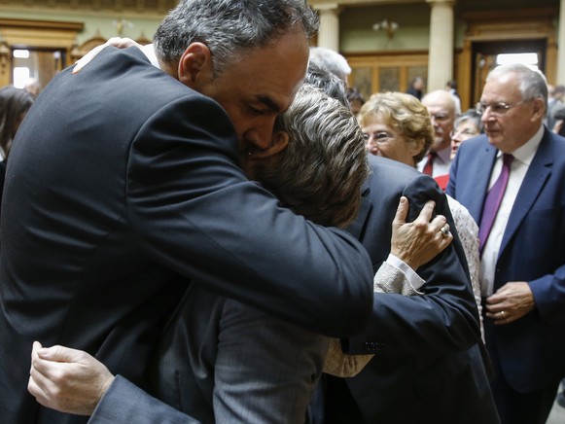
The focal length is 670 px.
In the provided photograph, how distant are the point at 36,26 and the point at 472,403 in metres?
14.8

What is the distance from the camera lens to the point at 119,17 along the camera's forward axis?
15.1m

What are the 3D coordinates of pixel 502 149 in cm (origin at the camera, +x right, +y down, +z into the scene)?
(85, -24, 261)

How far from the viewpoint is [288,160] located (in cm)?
106

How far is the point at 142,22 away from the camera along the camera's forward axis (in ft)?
50.3

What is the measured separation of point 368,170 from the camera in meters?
1.13

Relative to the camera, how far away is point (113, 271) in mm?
945

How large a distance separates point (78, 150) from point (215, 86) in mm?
233

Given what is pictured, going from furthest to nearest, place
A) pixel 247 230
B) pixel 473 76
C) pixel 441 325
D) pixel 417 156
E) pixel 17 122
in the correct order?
pixel 473 76 → pixel 17 122 → pixel 417 156 → pixel 441 325 → pixel 247 230

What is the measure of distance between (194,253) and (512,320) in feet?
6.09

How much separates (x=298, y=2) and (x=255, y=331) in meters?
0.50

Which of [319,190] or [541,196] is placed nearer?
[319,190]

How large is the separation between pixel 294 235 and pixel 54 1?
50.7 feet

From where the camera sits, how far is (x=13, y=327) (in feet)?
3.48

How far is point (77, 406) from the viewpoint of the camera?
97 cm

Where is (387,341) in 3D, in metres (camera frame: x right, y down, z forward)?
(0.21, 0.26, 1.34)

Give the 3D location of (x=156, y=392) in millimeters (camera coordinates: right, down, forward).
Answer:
(-194, 277, 1024)

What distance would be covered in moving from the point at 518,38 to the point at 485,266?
12.8m

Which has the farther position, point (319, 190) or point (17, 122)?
point (17, 122)

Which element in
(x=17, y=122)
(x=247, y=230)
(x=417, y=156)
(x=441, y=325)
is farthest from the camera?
(x=17, y=122)

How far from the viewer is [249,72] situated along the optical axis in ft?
3.29

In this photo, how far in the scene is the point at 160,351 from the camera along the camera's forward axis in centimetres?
102

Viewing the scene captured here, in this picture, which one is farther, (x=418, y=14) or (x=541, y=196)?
(x=418, y=14)
